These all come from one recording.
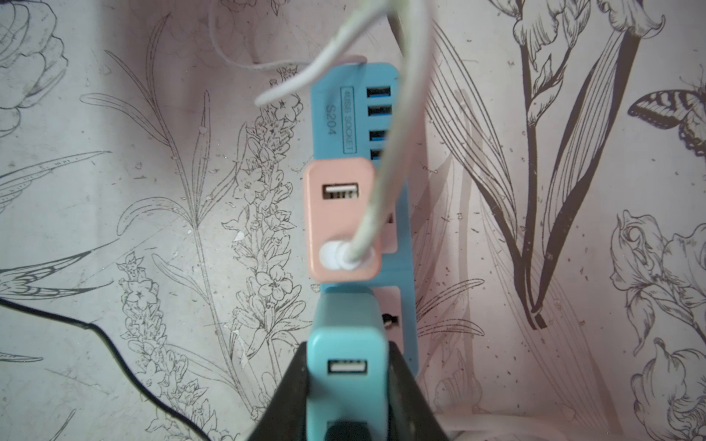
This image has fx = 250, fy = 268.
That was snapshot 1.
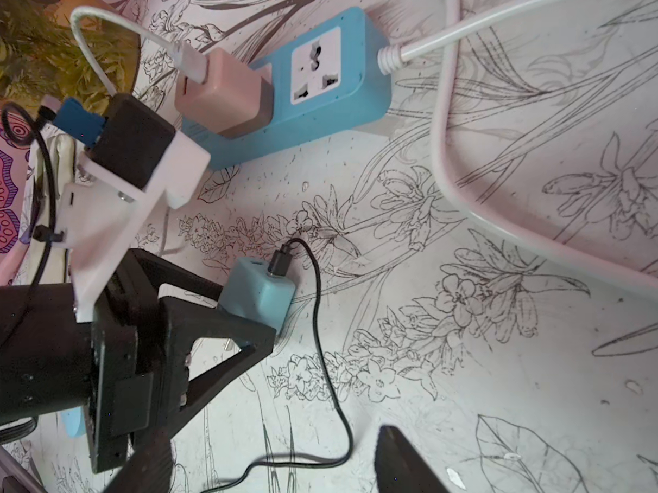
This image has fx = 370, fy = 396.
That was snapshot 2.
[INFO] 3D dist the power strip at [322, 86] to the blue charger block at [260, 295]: 12 cm.
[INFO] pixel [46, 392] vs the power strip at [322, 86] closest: Pixel [46, 392].
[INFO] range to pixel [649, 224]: 16 cm.
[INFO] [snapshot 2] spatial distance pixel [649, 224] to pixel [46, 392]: 24 cm.
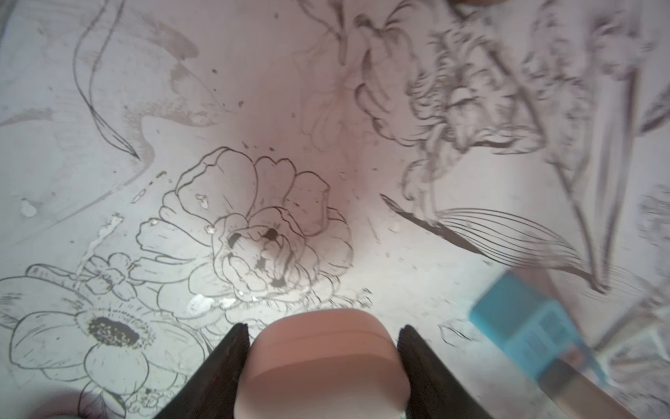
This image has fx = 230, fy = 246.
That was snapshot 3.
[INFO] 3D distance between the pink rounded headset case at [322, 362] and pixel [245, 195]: 8 cm.
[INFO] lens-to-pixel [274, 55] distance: 10 cm.
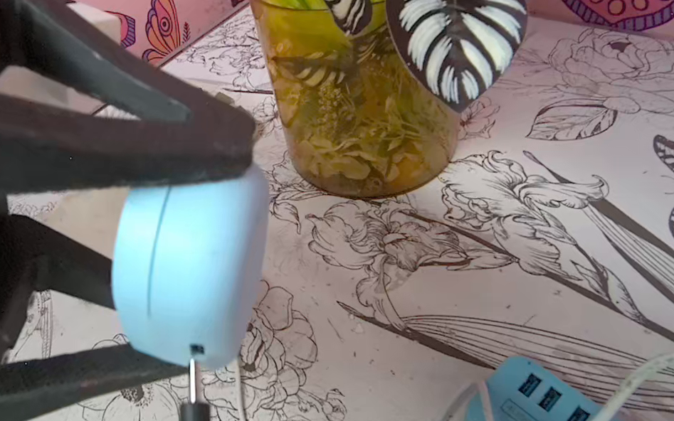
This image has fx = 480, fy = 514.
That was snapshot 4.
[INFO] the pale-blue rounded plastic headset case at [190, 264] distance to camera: 9 cm.
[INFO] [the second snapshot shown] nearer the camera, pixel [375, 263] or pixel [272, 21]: Pixel [375, 263].
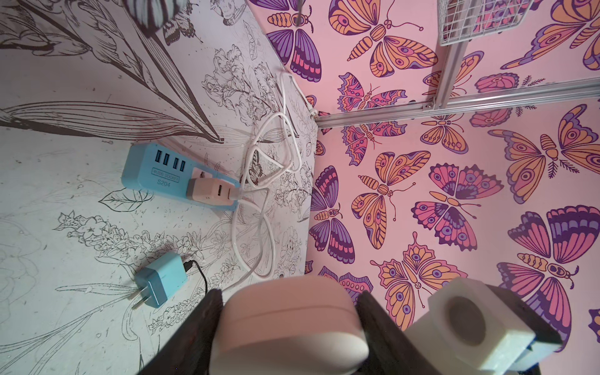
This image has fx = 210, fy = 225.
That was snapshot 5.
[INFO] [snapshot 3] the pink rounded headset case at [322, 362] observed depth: 7 cm.
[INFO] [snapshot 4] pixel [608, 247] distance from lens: 38 cm.
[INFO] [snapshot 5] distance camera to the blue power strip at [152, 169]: 23 cm.
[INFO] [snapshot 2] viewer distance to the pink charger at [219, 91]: 19 cm.
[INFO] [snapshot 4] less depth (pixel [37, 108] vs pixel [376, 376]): Pixel [37, 108].
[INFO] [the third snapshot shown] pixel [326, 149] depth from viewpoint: 12 cm.
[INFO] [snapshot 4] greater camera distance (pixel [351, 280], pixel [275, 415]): Pixel [351, 280].
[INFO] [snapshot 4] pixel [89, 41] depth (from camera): 9 cm.
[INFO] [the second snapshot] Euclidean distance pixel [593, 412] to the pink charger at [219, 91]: 21 cm.
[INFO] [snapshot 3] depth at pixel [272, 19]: 10 cm.
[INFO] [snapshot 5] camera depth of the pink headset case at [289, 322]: 8 cm.
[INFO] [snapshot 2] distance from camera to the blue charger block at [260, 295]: 21 cm.
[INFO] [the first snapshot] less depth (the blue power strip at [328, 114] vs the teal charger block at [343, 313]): The teal charger block.
